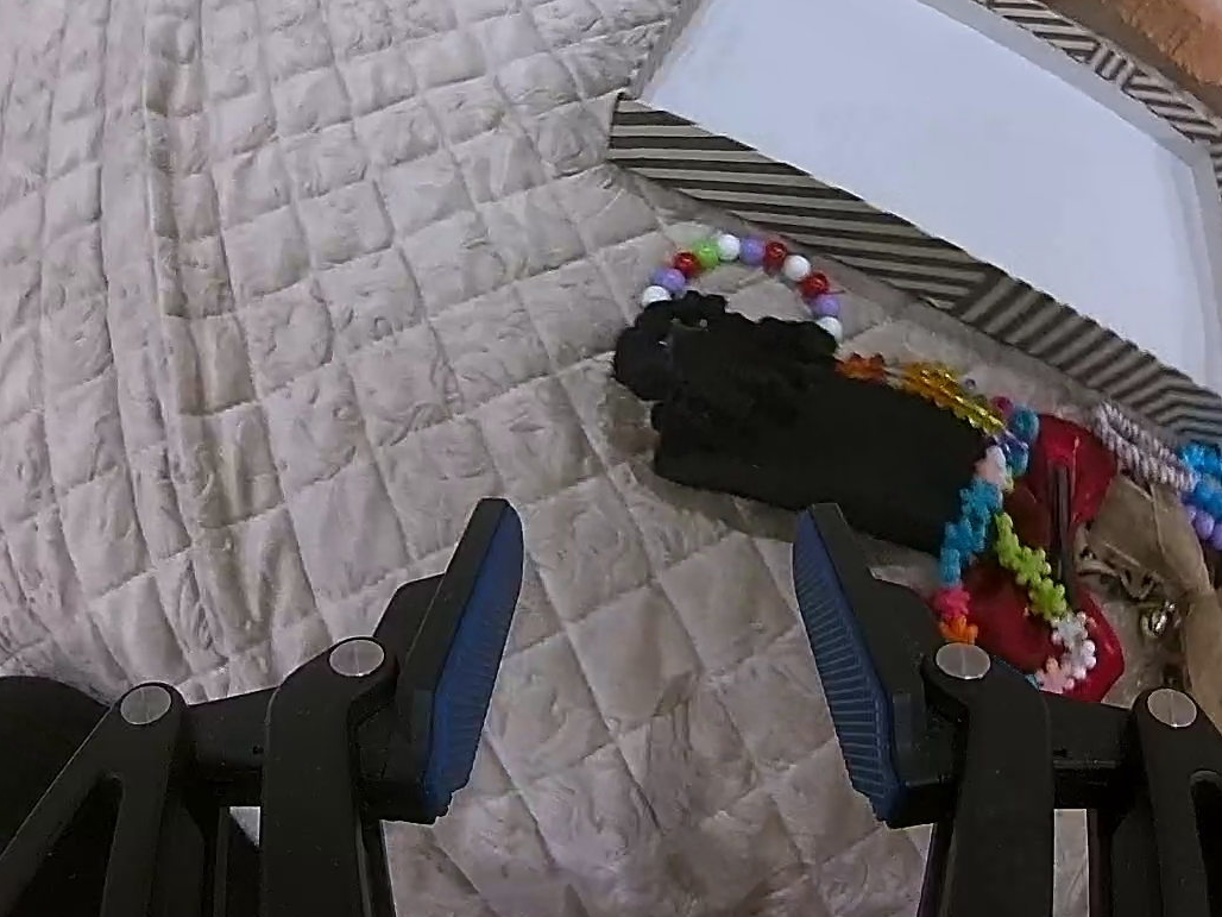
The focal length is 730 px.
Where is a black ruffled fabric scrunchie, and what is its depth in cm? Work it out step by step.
Pixel: (753, 404)
Opposite edges: (769, 503), (819, 328)
Span in the image = √((819 − 769)² + (503 − 328)²) = 182 px
Physical span ≈ 5.4 cm
Depth = focal length × physical span / span in the image = 730 × 5.4 / 182 = 21.7 cm
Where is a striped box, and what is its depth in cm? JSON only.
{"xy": [653, 142], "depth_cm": 25.8}
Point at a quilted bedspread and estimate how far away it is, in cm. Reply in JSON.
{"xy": [218, 244], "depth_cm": 22.8}
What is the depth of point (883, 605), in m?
0.089
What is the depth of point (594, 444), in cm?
22.2
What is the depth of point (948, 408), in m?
0.220
